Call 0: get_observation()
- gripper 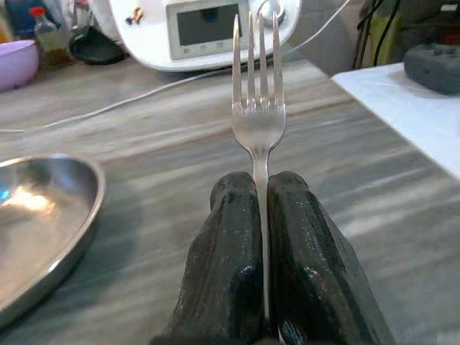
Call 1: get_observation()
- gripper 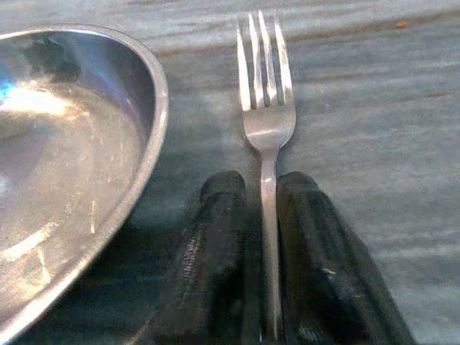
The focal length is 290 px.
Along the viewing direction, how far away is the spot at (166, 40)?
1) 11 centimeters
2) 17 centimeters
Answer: 2
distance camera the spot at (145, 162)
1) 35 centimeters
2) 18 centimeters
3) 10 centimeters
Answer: 3
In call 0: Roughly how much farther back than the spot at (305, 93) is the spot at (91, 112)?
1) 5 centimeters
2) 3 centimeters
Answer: 1
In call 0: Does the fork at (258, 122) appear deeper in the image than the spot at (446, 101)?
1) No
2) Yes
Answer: 1
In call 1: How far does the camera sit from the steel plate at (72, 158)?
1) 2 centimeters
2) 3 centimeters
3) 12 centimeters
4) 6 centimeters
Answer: 3
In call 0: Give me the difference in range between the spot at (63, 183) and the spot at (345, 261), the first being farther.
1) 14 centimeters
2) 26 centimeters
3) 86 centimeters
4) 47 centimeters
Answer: 1
